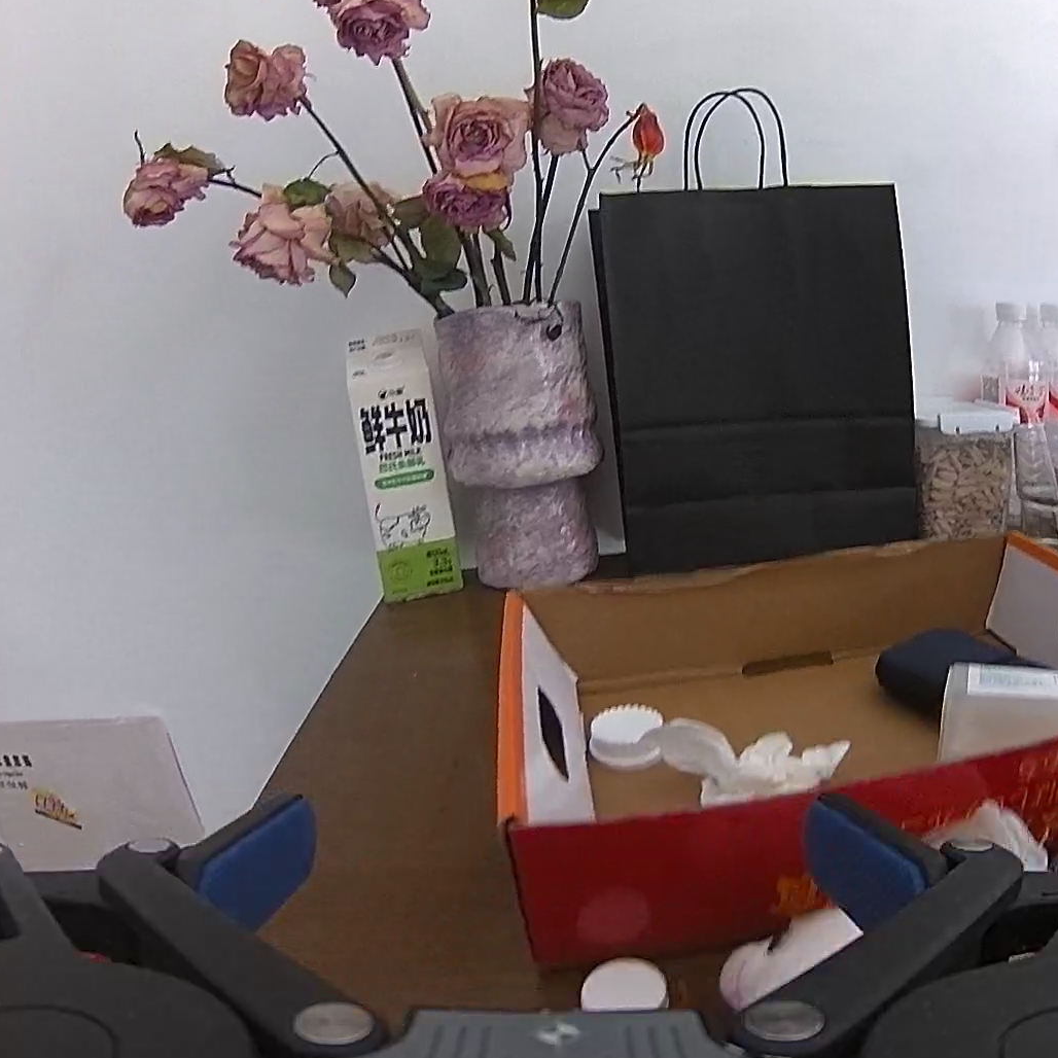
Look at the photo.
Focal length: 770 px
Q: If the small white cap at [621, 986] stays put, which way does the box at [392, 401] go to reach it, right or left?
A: right
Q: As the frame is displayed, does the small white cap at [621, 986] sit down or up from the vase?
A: down
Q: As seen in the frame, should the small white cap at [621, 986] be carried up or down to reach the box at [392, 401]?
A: up
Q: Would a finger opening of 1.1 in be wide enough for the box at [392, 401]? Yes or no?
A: no
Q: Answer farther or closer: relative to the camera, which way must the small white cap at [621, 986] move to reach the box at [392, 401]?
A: farther
